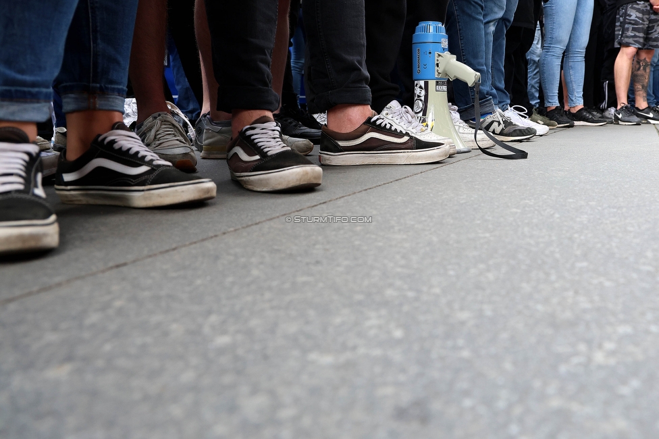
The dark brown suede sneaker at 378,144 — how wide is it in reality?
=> Approx. 11.0 cm.
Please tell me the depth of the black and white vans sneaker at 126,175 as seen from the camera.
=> Approx. 114.3 cm.
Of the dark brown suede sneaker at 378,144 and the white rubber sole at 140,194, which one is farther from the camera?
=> The dark brown suede sneaker.
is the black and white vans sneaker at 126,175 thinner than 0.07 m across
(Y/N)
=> N.
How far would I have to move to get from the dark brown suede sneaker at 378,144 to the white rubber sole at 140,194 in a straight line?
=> Approx. 66.2 cm.
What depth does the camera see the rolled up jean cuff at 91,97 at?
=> Approx. 119.3 cm.
